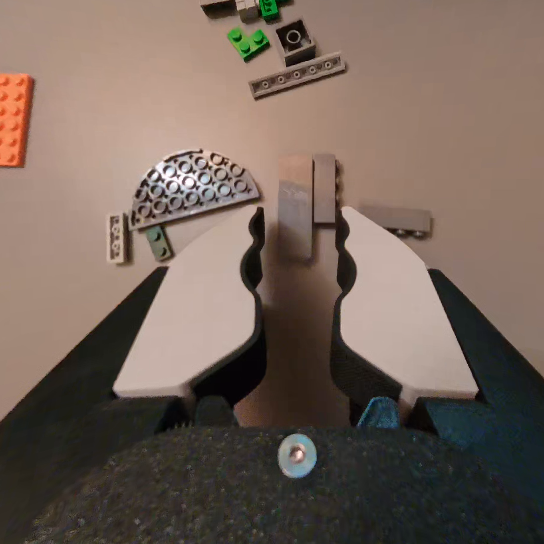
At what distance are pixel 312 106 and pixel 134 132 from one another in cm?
9.2

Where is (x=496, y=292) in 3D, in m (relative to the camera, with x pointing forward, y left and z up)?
(0.140, -0.104, -0.009)

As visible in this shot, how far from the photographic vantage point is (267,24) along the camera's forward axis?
153 mm

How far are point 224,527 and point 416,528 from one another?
0.025 metres

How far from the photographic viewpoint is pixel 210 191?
158mm

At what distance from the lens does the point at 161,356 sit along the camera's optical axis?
0.073 metres

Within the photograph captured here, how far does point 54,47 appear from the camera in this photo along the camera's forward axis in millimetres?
170

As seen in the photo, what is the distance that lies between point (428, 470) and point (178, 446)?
38 mm

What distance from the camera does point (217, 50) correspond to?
157mm

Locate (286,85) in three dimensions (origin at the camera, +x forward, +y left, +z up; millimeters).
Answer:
(149, -8, 93)

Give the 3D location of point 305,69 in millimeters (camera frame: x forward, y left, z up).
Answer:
(147, -17, 101)

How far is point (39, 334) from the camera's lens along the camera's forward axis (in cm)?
17.2

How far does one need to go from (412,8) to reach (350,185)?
9.7 centimetres

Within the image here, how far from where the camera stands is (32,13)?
0.171 m

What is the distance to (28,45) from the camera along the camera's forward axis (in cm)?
17.2

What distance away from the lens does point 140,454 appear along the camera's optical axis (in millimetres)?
55
